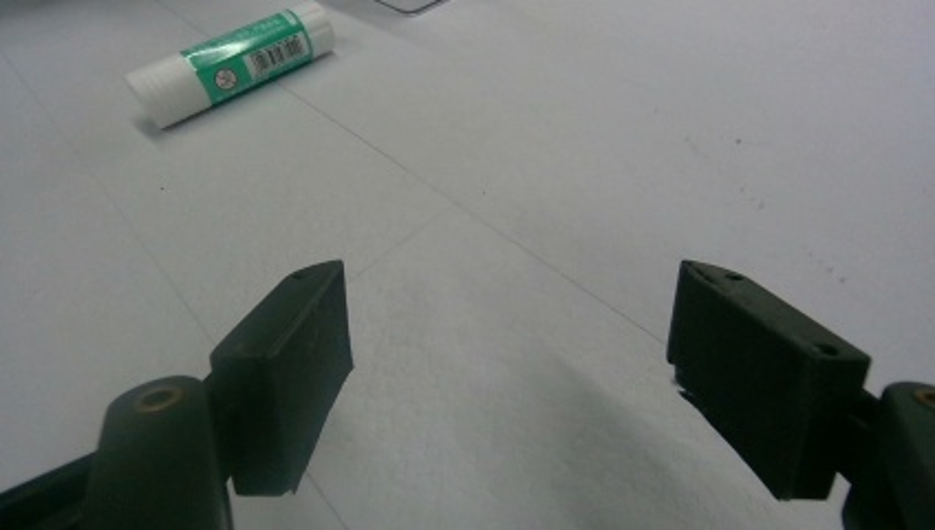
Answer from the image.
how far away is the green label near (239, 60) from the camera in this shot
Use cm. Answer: 22.0 centimetres
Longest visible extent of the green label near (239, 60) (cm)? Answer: 5.4 centimetres
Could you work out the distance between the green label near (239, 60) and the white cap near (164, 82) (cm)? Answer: 3.3 centimetres
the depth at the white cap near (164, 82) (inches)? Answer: 8.2 inches
